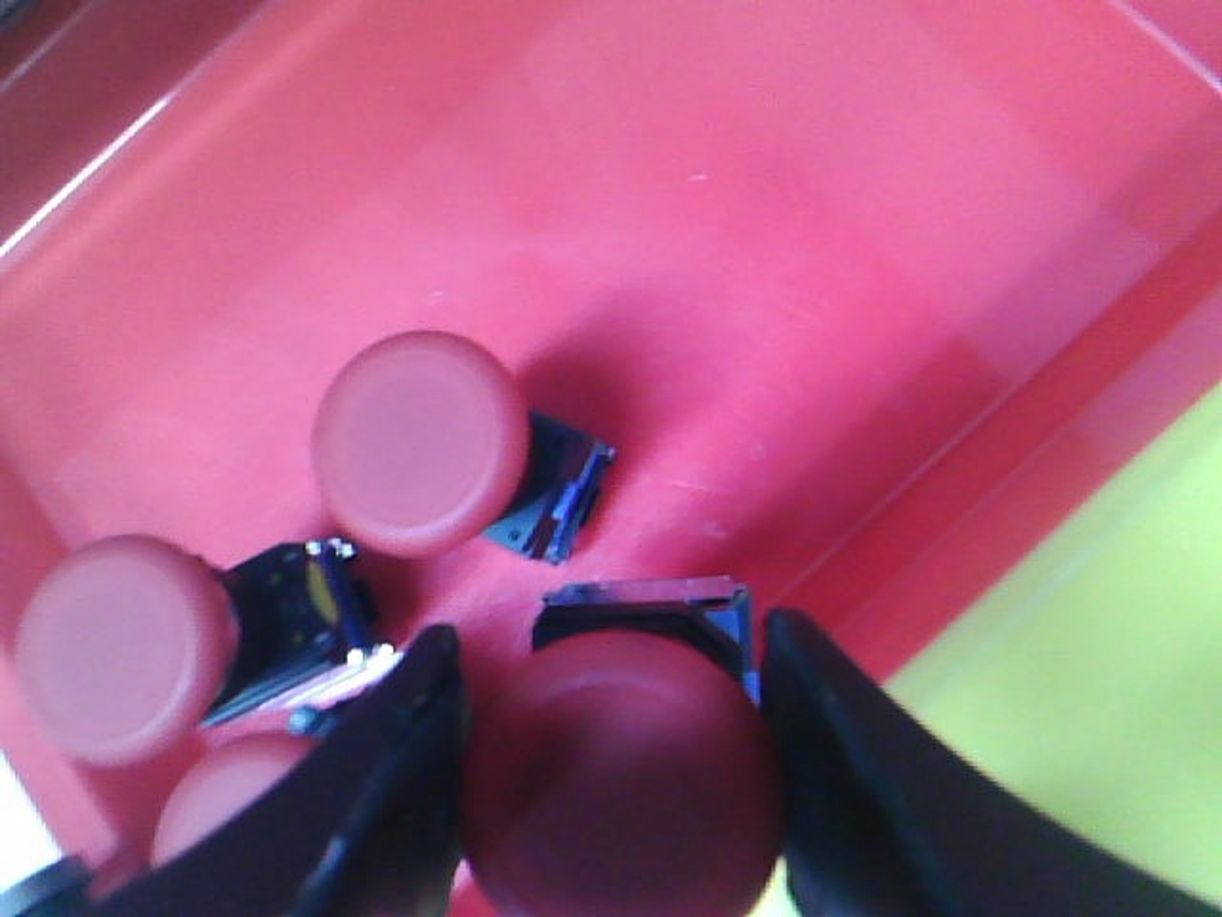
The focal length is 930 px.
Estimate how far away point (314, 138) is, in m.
0.252
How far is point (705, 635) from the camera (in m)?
0.116
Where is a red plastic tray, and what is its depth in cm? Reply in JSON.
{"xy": [802, 230], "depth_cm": 22.6}
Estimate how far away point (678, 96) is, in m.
0.237
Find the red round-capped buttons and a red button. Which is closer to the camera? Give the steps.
Red round-capped buttons: at (422, 446), depth ≈ 15.6 cm
Red button: at (615, 791), depth ≈ 9.8 cm
Depths: 9.8 < 15.6
Closer: red button
